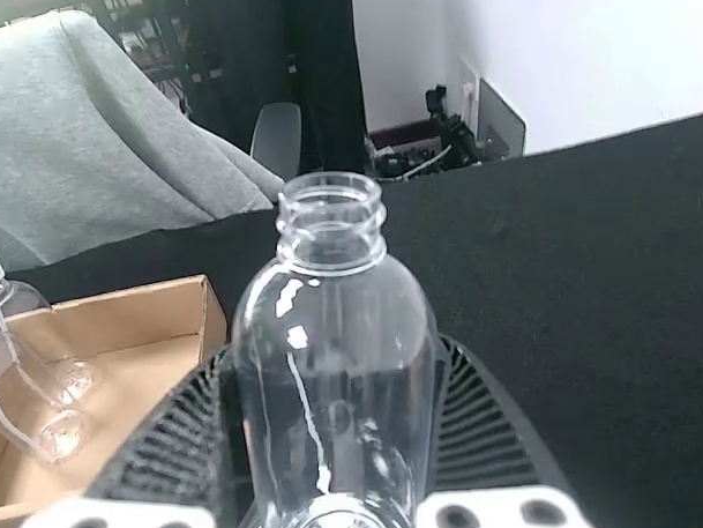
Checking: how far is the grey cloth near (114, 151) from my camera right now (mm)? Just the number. 392
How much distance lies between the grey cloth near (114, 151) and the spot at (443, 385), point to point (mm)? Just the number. 362
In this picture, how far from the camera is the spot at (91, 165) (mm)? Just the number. 398
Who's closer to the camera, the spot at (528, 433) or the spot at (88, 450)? spot at (528, 433)
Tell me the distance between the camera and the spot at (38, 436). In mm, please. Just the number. 353
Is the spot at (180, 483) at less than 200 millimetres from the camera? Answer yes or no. Yes.
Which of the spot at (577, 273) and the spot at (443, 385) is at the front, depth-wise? spot at (443, 385)
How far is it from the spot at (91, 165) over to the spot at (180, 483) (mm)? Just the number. 372
